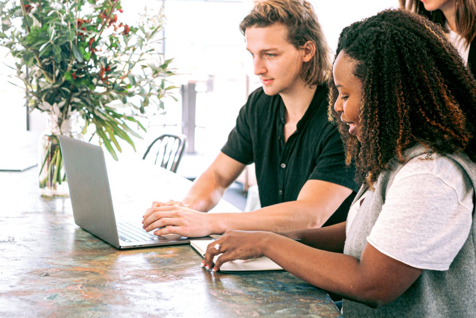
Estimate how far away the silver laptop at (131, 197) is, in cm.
110.1
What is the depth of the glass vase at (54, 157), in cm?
159.4
